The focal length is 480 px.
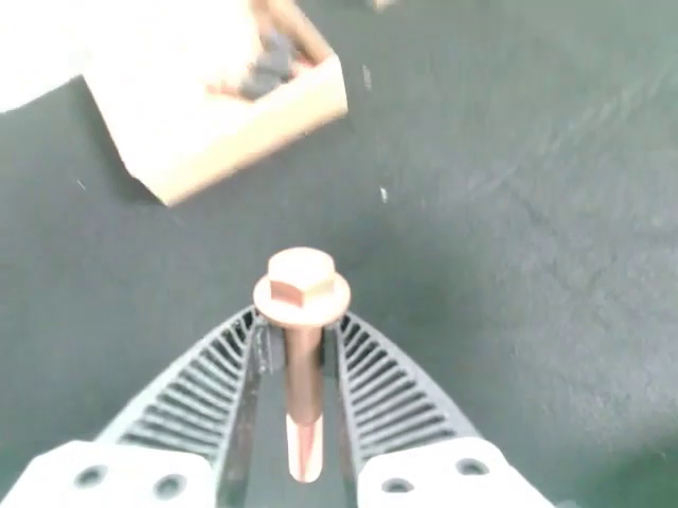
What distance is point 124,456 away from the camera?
7.5cm

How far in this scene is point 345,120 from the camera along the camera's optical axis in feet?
1.133

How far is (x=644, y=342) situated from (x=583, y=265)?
0.169 ft

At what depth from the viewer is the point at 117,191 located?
35.4 centimetres

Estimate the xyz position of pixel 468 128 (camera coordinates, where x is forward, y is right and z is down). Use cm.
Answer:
(32.7, 8.8, -8.6)

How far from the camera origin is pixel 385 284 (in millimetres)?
294

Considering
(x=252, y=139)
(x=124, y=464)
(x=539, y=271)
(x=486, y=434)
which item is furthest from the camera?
(x=252, y=139)

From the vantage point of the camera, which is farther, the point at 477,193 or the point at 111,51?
the point at 111,51

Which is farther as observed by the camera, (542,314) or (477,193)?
(477,193)

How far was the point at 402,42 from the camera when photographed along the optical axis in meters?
0.364

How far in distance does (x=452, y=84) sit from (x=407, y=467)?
31.7 centimetres

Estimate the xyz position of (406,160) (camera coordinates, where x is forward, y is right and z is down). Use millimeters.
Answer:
(325, 45, -65)

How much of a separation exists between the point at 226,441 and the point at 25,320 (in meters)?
0.307

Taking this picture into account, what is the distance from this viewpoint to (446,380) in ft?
0.870

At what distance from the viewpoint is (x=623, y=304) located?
0.266 meters

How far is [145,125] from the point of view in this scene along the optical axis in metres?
0.366

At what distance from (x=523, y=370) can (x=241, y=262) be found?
0.601 ft

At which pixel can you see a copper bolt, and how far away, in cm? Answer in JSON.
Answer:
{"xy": [303, 372], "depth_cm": 13.1}
